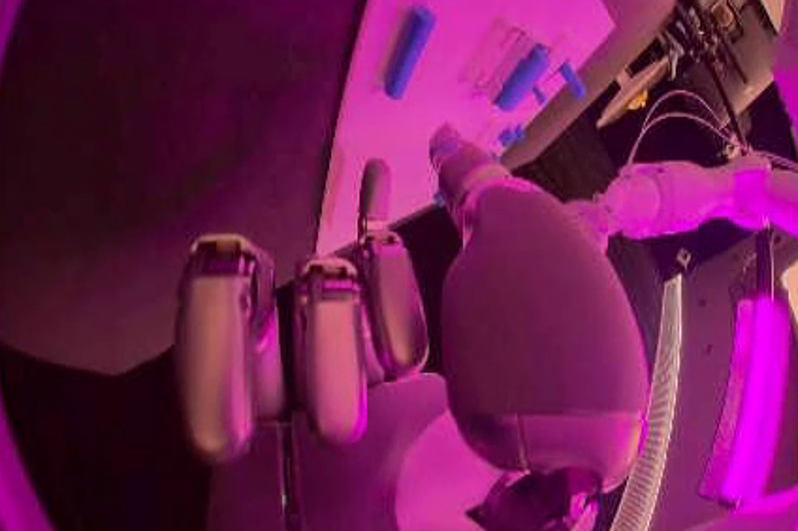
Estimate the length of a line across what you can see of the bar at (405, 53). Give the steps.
Real size ≈ 4.7 cm
Opposite edges: (389, 92), (425, 9)
Size in the image = sqrt((425 - 389)^2 + (92 - 9)^2) = 90 px
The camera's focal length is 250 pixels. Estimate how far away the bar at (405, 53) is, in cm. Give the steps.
Distance from the camera = focal length * real size / size in the image = 250 * 4.7 / 90 = 13.1 cm
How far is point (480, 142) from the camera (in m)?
0.35
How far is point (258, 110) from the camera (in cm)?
12.3
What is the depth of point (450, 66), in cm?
18.6
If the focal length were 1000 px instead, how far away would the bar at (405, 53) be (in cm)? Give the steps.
Distance from the camera = focal length * real size / size in the image = 1000 * 4.7 / 90 = 52.2 cm
